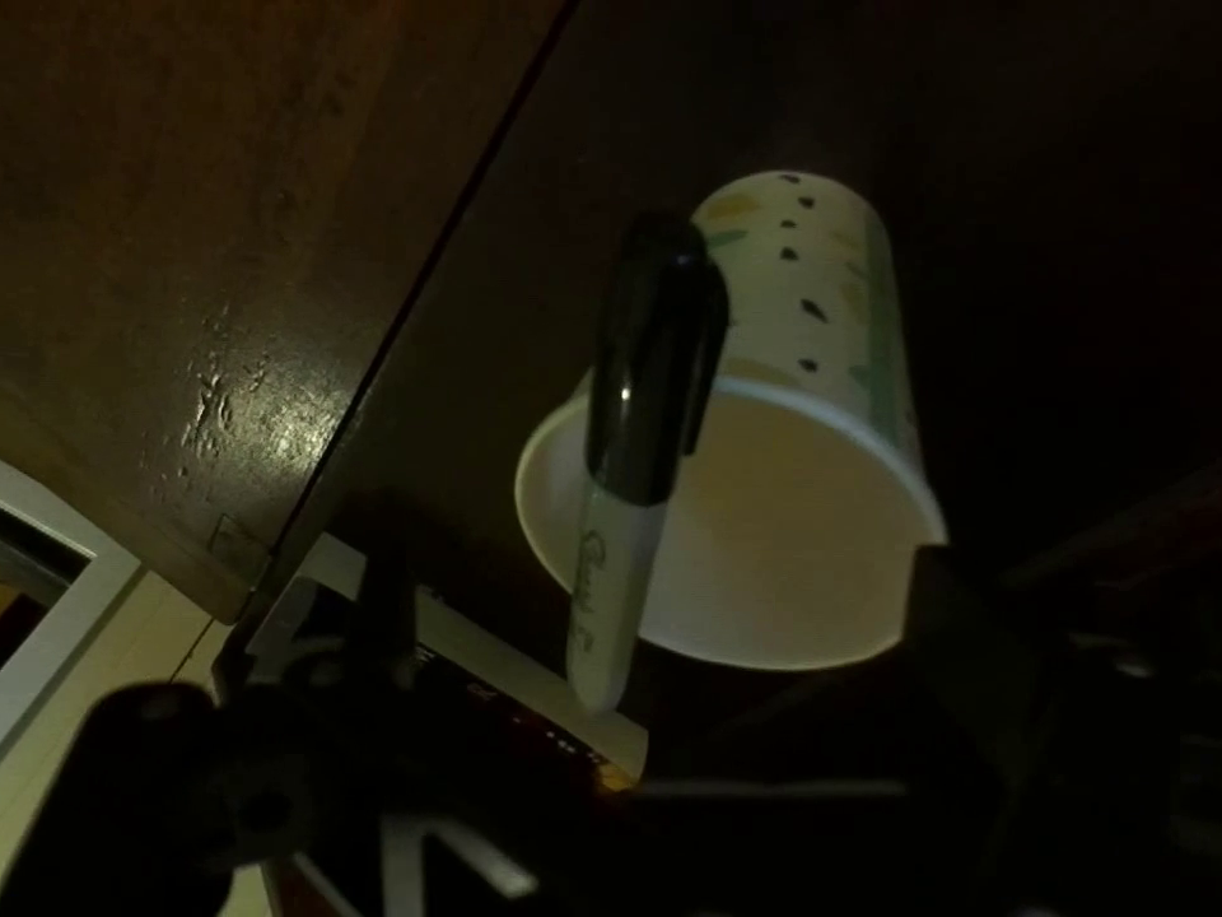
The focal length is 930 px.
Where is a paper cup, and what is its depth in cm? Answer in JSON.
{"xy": [801, 507], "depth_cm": 20.3}
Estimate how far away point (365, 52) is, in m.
0.28
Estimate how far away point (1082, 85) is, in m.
0.21
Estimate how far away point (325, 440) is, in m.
0.40
